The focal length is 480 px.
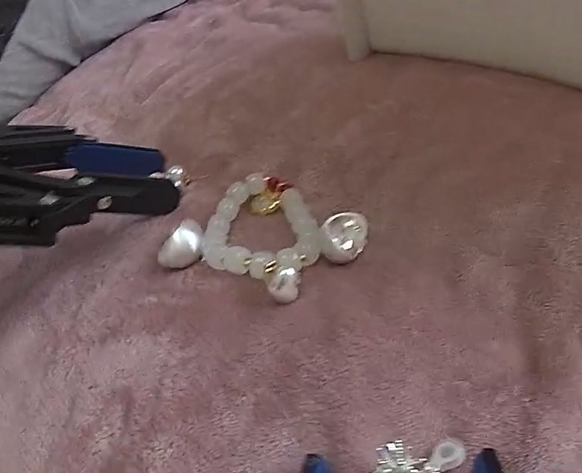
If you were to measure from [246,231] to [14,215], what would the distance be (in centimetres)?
10.3

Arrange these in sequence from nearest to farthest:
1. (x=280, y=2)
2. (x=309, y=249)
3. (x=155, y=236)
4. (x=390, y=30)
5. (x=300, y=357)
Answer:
(x=300, y=357)
(x=309, y=249)
(x=155, y=236)
(x=390, y=30)
(x=280, y=2)

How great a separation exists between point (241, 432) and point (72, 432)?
66 mm

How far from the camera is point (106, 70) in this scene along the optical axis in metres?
0.537

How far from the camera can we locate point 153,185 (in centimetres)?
22.1

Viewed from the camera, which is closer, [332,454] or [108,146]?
[332,454]

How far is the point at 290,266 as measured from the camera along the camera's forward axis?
0.179 metres

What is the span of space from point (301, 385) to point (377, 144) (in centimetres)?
13.3

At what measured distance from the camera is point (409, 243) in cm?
17.5

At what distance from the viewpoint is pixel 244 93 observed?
322 mm

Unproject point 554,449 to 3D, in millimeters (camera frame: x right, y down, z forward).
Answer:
(69, 55, 103)

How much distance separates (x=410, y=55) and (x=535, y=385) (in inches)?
9.90

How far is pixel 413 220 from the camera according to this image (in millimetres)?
184

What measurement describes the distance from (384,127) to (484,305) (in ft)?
0.395

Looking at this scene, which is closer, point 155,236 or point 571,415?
point 571,415

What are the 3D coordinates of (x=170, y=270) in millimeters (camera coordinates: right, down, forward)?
(-51, 12, 198)

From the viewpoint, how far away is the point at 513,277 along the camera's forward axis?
0.491 ft

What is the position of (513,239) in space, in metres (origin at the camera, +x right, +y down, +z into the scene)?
(0.080, -0.001, 0.161)

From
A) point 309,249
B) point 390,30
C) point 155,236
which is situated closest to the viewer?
point 309,249

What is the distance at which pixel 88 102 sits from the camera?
459mm

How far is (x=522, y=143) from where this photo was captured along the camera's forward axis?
19.7 cm

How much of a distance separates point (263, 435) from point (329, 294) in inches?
2.28

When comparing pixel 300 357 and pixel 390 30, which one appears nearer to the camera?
pixel 300 357
